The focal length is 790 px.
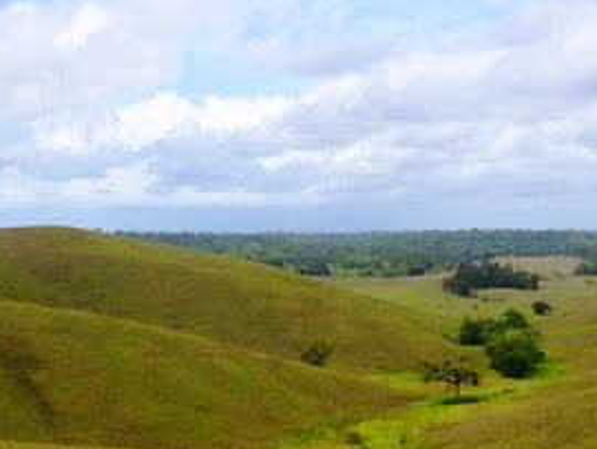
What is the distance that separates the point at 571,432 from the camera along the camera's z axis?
68.0 m

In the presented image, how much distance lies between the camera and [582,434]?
66461mm

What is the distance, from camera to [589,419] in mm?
69293
